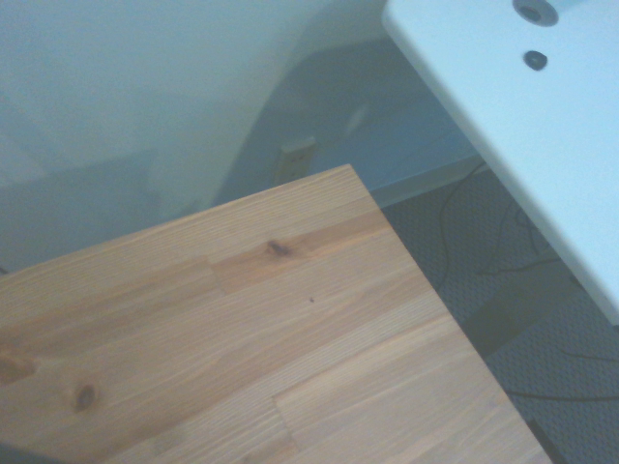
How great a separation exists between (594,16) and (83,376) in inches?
31.28

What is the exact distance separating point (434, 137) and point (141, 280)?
0.982 meters

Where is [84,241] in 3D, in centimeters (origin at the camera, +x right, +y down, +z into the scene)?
(-38.7, 0.4, 102.7)

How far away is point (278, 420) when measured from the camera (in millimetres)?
451

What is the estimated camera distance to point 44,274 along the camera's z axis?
470mm

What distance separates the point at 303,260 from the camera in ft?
1.746

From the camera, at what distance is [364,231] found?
0.565 m

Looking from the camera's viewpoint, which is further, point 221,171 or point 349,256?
point 221,171

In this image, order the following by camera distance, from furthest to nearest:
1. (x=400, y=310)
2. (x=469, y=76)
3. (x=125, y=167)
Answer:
1. (x=125, y=167)
2. (x=469, y=76)
3. (x=400, y=310)

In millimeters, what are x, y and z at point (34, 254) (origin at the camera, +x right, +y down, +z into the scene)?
(-457, 27, 992)

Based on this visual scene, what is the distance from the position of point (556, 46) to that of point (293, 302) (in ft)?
1.687

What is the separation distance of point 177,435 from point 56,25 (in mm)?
466

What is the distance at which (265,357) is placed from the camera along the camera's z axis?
1.558ft

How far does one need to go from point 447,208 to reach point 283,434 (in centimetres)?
120.8

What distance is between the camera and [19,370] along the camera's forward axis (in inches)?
16.82

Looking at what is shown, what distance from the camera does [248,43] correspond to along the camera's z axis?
0.799 metres

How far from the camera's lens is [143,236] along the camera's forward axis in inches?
20.00

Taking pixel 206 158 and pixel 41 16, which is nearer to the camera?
pixel 41 16

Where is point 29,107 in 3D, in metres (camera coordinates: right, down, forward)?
(-0.340, -0.161, 0.724)

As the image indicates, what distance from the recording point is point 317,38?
85.7 centimetres

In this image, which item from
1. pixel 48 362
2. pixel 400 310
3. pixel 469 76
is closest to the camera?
pixel 48 362

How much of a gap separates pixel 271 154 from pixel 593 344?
0.930 m

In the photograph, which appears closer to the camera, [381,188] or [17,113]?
[17,113]
